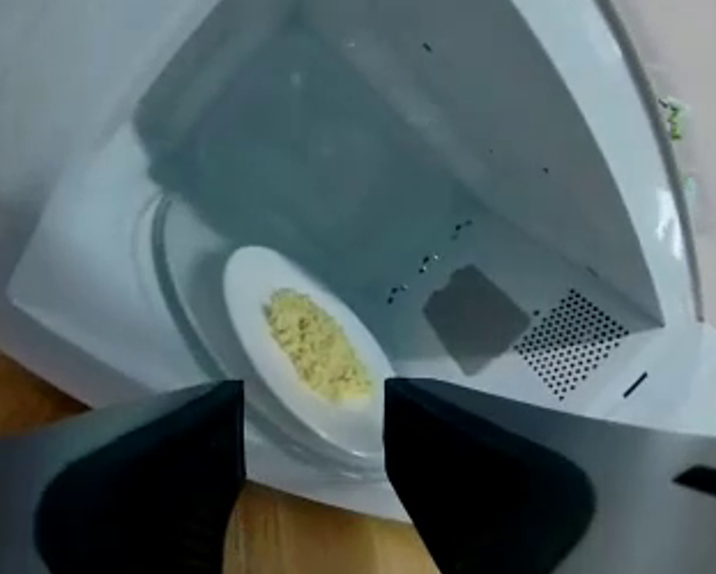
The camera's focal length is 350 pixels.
Can you tell me which is farther away, pixel x=136, y=333 or pixel x=572, y=12?
(1) pixel x=136, y=333
(2) pixel x=572, y=12
Answer:
1
i need the depth for pixel x=302, y=160
(1) 327mm
(2) 815mm
(3) 516mm
(4) 1288mm
Answer:
1
Of pixel x=376, y=533 and pixel x=295, y=243, which lies nearer to the camera?
(1) pixel x=295, y=243
(2) pixel x=376, y=533
Answer:
2
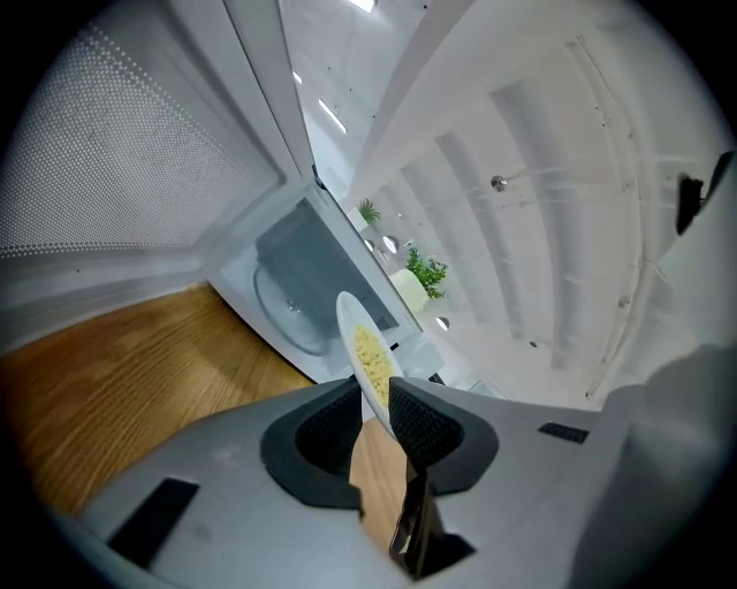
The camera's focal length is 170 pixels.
Can you tell me which is farther away, pixel x=463, y=229 or pixel x=417, y=350?
(1) pixel x=463, y=229
(2) pixel x=417, y=350
Answer:
1
i need the depth for pixel x=486, y=197
(1) 6337mm
(2) 3887mm
(3) 2384mm
Answer:
3
Of pixel x=227, y=220 and pixel x=453, y=430, which lies nearer to the camera?
(1) pixel x=227, y=220
(2) pixel x=453, y=430
Answer:
2
